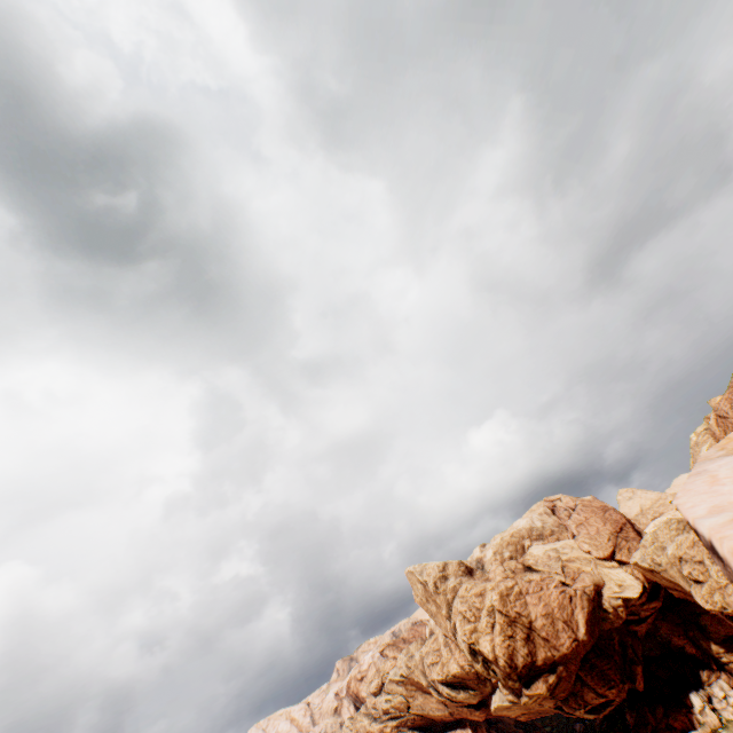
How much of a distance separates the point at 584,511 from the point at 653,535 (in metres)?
17.9

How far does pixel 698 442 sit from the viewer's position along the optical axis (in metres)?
64.5

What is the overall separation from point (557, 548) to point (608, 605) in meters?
12.9

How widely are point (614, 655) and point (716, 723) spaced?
16.7 m

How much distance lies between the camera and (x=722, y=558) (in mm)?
5055

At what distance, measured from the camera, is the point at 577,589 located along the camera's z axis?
6281 cm

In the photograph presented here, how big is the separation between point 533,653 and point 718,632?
36578 mm

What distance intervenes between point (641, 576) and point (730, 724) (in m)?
22.8

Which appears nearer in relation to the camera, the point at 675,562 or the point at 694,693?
the point at 675,562

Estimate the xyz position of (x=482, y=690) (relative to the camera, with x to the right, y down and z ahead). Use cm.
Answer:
(2345, 6527, 7394)

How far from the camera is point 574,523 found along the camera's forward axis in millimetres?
75875

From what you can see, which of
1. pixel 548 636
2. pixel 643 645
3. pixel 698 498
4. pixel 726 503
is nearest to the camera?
pixel 726 503

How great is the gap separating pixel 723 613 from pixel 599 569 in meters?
23.9

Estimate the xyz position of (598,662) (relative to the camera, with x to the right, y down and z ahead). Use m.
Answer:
(39.37, 50.26, 62.22)

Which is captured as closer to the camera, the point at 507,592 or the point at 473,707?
the point at 507,592

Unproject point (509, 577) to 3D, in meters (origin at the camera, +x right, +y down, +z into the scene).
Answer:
(27.09, 40.14, 69.62)

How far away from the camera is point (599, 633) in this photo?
6391 centimetres

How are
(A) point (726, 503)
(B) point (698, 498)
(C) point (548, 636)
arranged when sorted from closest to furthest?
(A) point (726, 503) < (B) point (698, 498) < (C) point (548, 636)

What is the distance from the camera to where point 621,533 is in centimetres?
7088

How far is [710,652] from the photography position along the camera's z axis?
65.4 metres

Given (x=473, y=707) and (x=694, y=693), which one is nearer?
(x=694, y=693)

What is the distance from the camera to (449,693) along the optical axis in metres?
75.1

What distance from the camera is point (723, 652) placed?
6419 cm
